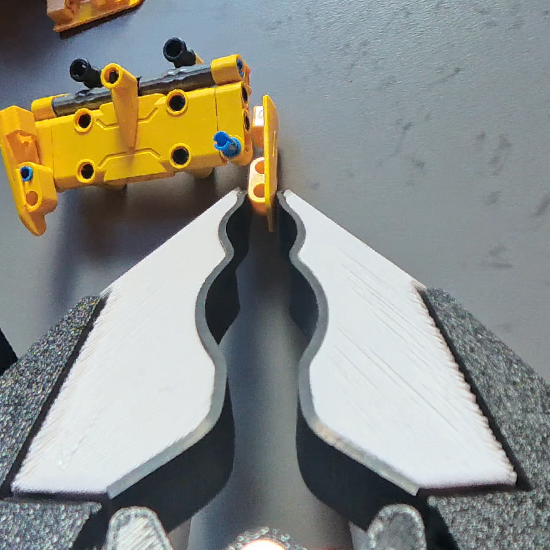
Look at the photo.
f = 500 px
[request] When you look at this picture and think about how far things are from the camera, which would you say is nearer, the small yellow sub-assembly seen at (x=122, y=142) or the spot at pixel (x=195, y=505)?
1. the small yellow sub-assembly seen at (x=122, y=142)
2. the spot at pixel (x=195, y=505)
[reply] 2. the spot at pixel (x=195, y=505)
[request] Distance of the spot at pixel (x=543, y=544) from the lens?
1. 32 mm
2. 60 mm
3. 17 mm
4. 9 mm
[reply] 2. 60 mm
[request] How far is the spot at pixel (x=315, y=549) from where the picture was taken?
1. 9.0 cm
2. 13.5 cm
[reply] 2. 13.5 cm
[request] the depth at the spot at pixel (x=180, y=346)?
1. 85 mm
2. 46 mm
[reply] 1. 85 mm
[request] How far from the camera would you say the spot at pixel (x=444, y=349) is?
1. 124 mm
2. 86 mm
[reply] 2. 86 mm
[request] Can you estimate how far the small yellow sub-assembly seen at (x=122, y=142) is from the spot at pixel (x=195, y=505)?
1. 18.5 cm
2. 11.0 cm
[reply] 2. 11.0 cm
